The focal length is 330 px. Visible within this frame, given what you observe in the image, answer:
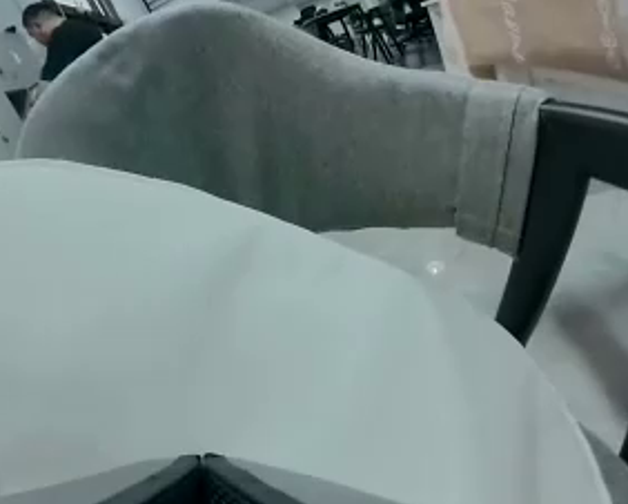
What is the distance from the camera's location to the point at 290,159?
0.303 m

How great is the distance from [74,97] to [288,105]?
0.682 feet

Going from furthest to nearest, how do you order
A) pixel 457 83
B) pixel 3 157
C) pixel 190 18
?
pixel 3 157 → pixel 190 18 → pixel 457 83

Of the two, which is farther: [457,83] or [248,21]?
[248,21]

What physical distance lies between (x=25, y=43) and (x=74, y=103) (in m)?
2.489

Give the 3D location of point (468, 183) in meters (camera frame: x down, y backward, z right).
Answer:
(-0.049, -0.247, 0.112)

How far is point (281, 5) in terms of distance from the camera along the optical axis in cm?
453.3

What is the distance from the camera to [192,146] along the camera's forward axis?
299 millimetres

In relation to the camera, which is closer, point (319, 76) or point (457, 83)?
point (457, 83)

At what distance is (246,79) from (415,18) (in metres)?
4.614

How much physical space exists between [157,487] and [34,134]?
34.2 cm

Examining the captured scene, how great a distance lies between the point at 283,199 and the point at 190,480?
0.265m

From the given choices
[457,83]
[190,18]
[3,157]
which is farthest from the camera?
[3,157]

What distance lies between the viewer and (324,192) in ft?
1.030

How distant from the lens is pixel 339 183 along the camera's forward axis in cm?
30.6

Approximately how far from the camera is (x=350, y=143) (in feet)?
0.932

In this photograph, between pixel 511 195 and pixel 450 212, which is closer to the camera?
pixel 511 195

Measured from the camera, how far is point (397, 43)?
11.922 ft

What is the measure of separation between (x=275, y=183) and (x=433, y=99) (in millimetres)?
151

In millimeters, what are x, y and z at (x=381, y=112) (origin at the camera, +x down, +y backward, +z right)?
(-106, -261, 55)

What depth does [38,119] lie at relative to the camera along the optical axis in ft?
0.815

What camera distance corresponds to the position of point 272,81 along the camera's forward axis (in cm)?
27.7

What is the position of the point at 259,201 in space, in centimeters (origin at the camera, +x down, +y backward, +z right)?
(-4.9, -32.2, -5.1)
